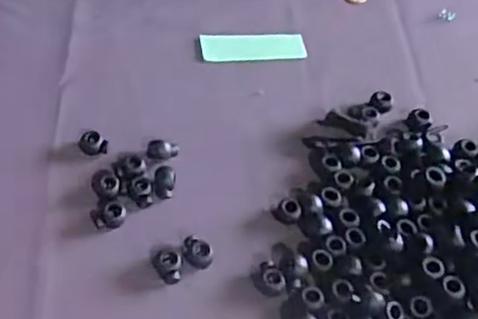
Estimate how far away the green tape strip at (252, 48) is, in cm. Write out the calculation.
Edge pixels: (199, 49), (306, 49)
Physical size ≈ 8.2 cm
Size in pixels = 306 - 199 = 107 px
Focal length ≈ 640 px
Depth = focal length × physical size / size in pixels = 640 × 8.2 / 107 = 49.0 cm
